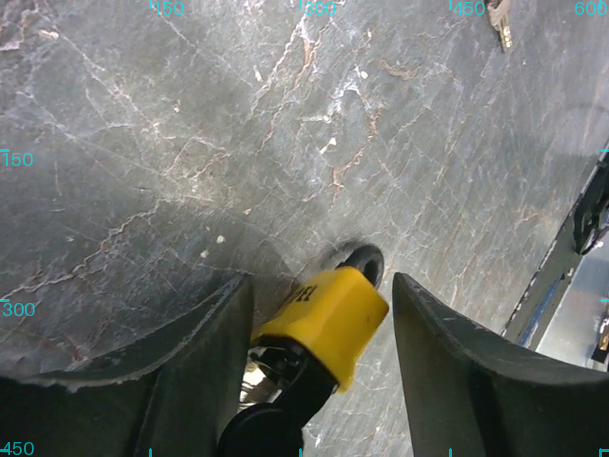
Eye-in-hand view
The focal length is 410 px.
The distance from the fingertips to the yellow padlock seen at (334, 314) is 1.8cm.
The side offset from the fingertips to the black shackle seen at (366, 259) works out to 2.0cm to the right.
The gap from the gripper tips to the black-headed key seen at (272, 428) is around 5.3cm.
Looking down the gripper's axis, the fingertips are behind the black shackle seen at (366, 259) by 2.7cm.
